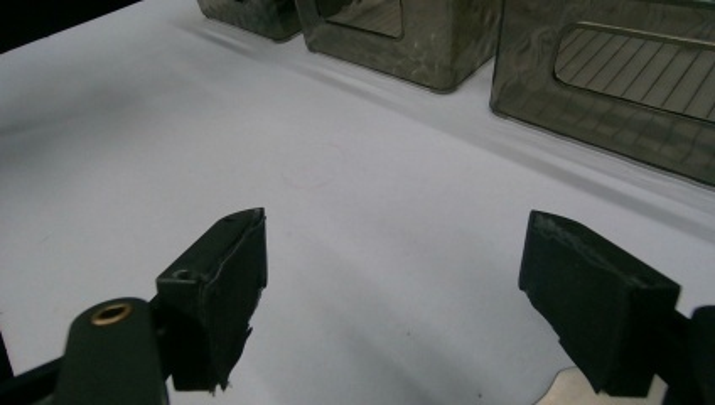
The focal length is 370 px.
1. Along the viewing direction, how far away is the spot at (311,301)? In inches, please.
Depth: 6.3 in.
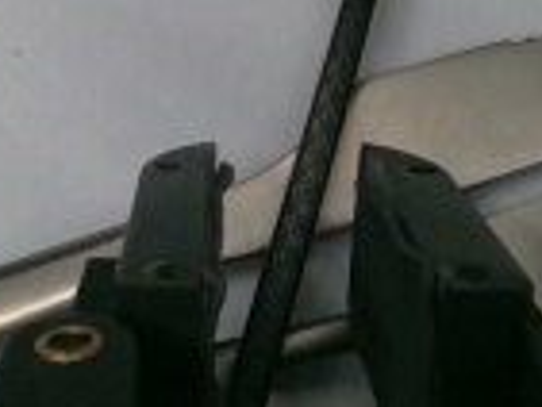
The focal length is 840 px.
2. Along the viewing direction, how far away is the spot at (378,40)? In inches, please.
Depth: 5.2 in.
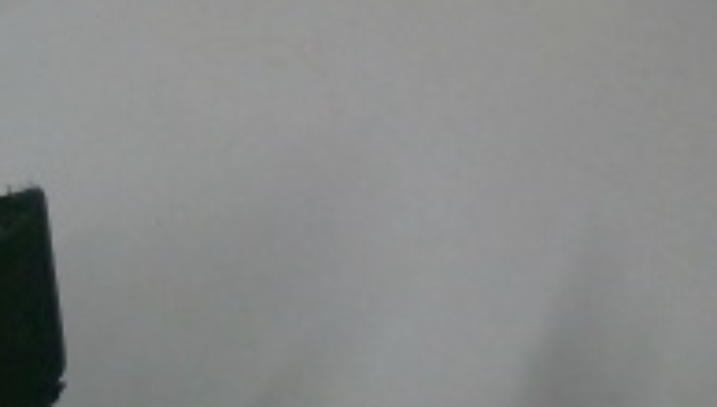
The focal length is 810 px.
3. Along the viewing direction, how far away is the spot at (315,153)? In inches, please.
Depth: 6.9 in.
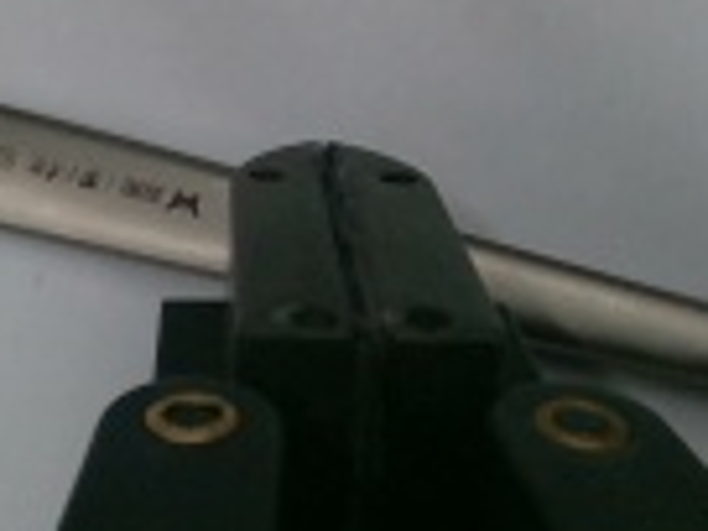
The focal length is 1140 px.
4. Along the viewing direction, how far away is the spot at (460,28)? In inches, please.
Depth: 4.8 in.
